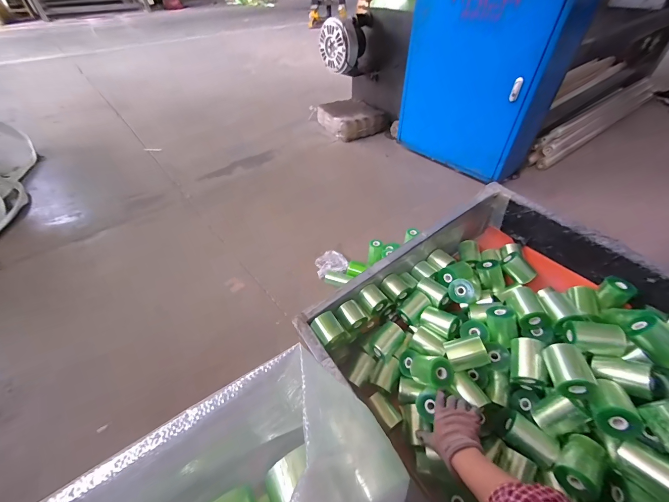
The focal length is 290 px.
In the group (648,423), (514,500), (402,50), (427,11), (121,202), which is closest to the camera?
(514,500)

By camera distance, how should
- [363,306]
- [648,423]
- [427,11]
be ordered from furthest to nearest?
[427,11], [363,306], [648,423]

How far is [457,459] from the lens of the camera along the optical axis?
1.618 ft

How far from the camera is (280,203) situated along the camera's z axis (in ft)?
5.05

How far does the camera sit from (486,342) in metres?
0.71

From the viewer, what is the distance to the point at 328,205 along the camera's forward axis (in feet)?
5.11

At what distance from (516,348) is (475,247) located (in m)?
0.40

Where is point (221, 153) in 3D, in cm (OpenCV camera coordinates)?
(-75.7, -64.9, 194.1)

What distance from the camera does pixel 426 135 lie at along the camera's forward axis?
1610 mm

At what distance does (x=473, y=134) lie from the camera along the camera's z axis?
4.638ft

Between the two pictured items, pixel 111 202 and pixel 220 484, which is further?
pixel 111 202

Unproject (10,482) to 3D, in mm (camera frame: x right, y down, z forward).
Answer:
(-710, 507, 635)

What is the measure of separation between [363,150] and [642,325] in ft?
5.08

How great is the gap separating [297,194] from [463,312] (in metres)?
1.08

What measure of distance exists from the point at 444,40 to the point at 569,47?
0.48 metres

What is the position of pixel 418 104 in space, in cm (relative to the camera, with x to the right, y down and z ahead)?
(44.4, -77.5, 154.3)

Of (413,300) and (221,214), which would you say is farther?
(221,214)

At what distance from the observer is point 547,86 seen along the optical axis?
1.12 m

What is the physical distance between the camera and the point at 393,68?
1.84m

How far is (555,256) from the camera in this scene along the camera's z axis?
2.902 ft

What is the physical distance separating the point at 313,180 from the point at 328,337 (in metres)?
1.16

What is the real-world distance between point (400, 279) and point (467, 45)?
110.1 cm

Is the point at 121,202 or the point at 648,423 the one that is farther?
the point at 121,202
